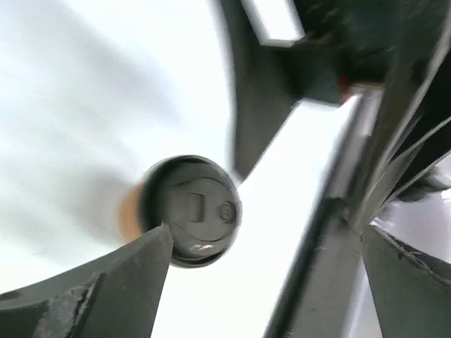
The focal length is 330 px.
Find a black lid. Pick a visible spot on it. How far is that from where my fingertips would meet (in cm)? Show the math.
Where the fingertips would meet: pixel (264, 234), depth ≈ 14.9 cm
Black lid: pixel (189, 194), depth ≈ 24.3 cm
Ahead = object depth - fingertip depth = 24.3 - 14.9 = 9.4 cm
Right of the fingertips ≈ -5.6 cm
Down from the fingertips ≈ -1.8 cm
Straight-line distance = √(ahead² + right² + down²) = √(9.4² + (-5.6)² + (-1.8)²) = 11.1 cm
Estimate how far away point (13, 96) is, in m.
0.27
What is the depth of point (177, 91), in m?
0.37
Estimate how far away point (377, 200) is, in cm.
17.0
